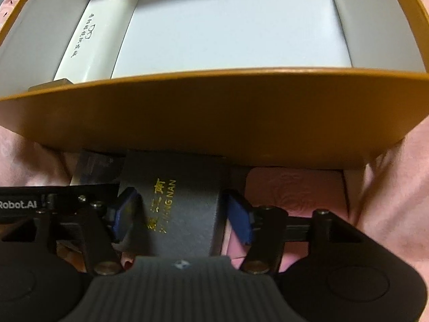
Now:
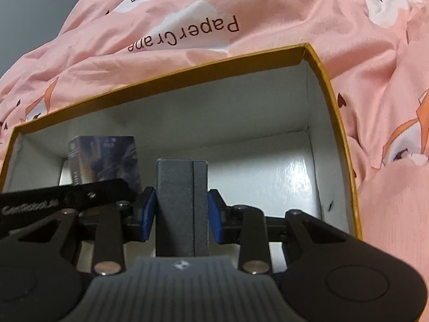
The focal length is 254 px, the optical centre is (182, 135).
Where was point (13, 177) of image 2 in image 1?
out of view
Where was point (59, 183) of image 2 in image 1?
[84, 11]
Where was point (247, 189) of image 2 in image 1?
[270, 2]
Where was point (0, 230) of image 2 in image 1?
on the gripper
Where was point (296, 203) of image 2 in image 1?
[316, 14]
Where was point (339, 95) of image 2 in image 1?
out of view
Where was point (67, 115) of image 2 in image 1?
out of view
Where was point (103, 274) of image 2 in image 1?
on the gripper
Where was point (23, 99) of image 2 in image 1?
out of view
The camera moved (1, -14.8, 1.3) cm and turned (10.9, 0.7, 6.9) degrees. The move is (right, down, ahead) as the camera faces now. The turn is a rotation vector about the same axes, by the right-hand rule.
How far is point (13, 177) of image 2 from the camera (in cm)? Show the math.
In image 1: out of view, so can't triangulate
Estimated depth: about 22.7 cm
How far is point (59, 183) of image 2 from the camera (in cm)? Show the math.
In image 1: (84, 11)
Lens distortion: too large to triangulate
Estimated depth: about 29.0 cm
